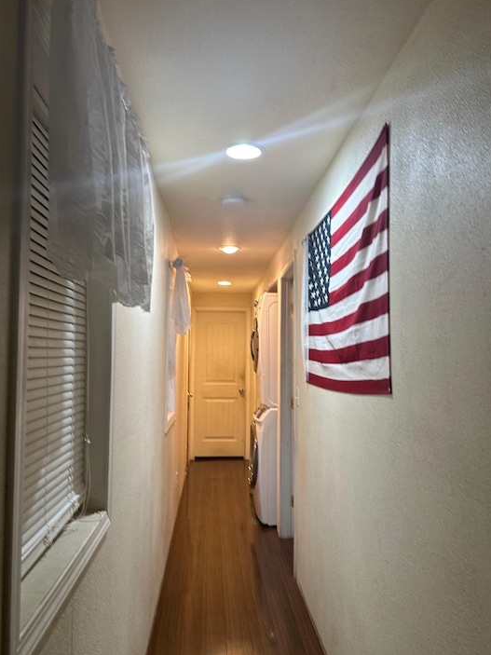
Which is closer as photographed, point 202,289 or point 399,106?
point 399,106

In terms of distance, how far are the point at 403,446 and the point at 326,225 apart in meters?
1.21

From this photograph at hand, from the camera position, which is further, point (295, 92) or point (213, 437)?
point (213, 437)

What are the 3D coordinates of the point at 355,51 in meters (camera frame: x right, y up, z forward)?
(0.32, 0.80, 1.36)

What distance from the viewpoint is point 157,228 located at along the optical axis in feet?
7.96

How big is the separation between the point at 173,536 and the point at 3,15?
350 cm

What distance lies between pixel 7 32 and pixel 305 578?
278 cm

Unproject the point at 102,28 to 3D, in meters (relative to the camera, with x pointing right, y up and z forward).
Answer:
(-0.37, 0.78, 1.24)

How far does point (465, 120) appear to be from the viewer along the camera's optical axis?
39.5 inches

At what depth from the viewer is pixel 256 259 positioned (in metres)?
4.36

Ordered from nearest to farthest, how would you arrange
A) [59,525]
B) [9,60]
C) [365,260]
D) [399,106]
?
[9,60]
[59,525]
[399,106]
[365,260]

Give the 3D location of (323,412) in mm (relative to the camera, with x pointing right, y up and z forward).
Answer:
(375, -406, 2237)

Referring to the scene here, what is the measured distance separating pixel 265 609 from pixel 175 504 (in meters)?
1.41

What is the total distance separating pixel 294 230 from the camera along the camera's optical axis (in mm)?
3152

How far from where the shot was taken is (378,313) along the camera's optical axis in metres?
1.50

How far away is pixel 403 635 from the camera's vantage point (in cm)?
128

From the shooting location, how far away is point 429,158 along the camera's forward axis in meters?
1.17

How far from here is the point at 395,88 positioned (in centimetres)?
140

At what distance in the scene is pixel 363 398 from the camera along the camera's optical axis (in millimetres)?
1658

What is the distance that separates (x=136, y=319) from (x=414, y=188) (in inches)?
44.2

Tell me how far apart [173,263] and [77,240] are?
2.32m

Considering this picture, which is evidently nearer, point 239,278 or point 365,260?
point 365,260

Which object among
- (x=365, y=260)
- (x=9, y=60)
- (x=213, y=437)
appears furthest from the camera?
(x=213, y=437)
